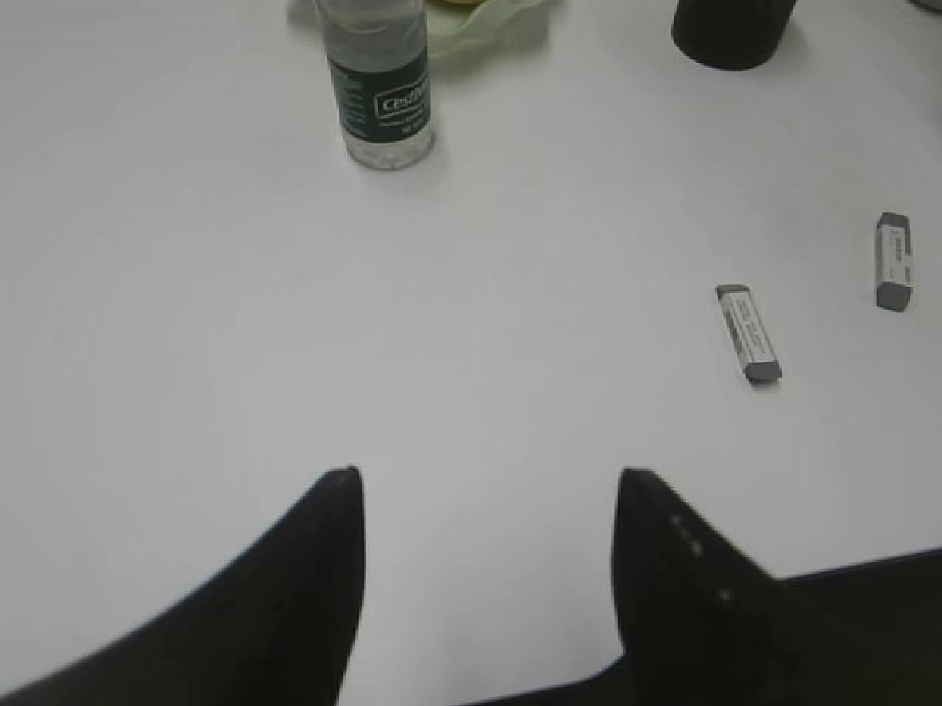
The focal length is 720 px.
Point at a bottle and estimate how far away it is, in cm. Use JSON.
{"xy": [380, 81], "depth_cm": 40.7}
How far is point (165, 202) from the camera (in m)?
0.45
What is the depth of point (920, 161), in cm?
47.6
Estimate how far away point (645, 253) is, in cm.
43.2
